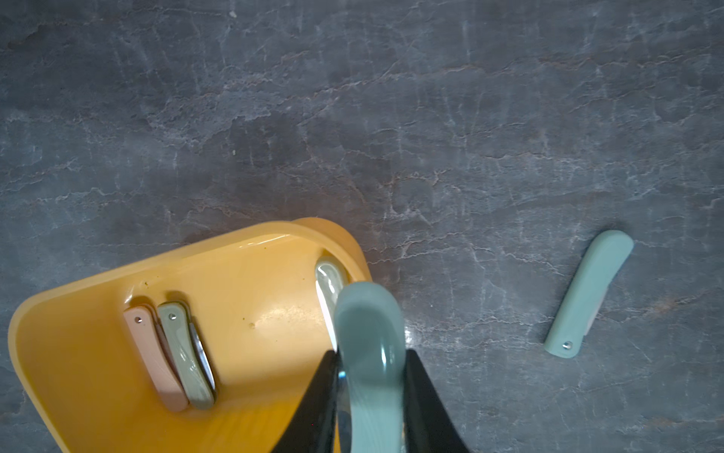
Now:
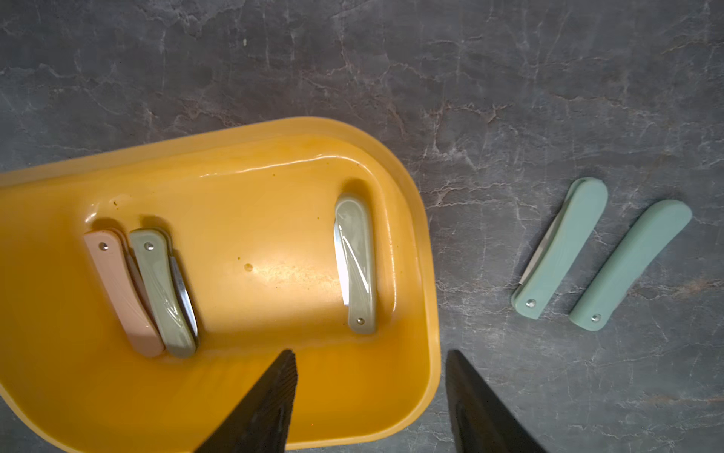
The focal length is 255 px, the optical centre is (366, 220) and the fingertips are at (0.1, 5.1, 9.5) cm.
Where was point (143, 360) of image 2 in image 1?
[172, 414]
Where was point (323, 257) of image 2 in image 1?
[312, 311]
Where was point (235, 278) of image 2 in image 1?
[241, 336]
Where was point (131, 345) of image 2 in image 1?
[161, 402]
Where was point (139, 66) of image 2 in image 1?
[159, 179]
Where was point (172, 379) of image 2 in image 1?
[196, 429]
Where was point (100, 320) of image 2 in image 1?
[136, 382]
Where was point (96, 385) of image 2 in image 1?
[135, 440]
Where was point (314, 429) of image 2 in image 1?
out of view
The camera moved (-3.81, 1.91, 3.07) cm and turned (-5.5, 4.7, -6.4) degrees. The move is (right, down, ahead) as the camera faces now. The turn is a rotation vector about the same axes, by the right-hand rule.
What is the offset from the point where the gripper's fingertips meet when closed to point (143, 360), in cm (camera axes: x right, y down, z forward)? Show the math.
Match in image 1: (172, 414)
Lens distortion: small
Corrected for the turn = (172, 414) rotated by (5.5, -4.7, 6.4) degrees = (131, 366)
Parallax in x = 131 − 143 = -12 px
Pixels from centre = 131 − 366 = -235 px
Depth = (focal length × move right − pixels from centre × move ahead) ÷ parallax = (255 × (-3.81) − (-235) × 3.07) ÷ (-12) = (-971.55 − (-721.45)) ÷ (-12) = -250.1 ÷ (-12) = 20.8 cm
Right of the camera ≈ -18.3 cm
Down from the camera ≈ 10.6 cm
Offset = (right, down, depth) − fingertips = (-18.3, 10.6, 20.8) − (0.1, 5.1, 9.5) = (-18.4, 5.5, 11.3) cm
Between the fingers? no
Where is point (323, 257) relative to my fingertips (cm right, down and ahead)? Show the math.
Match in image 1: (312, 311)
Lens distortion: small
Corrected for the turn = (312, 311) rotated by (5.5, -4.7, 6.4) degrees = (283, 278)
Parallax in x = 283 − 323 = -40 px
Pixels from centre = 283 − 366 = -83 px
Depth = (focal length × move right − pixels from centre × move ahead) ÷ parallax = (255 × (-3.81) − (-83) × 3.07) ÷ (-40) = (-971.55 − (-254.81)) ÷ (-40) = -716.74 ÷ (-40) = 17.9 cm
Right of the camera ≈ -3.0 cm
Down from the camera ≈ 2.4 cm
Offset = (right, down, depth) − fingertips = (-3.0, 2.4, 17.9) − (0.1, 5.1, 9.5) = (-3.1, -2.7, 8.4) cm
Between the fingers? no
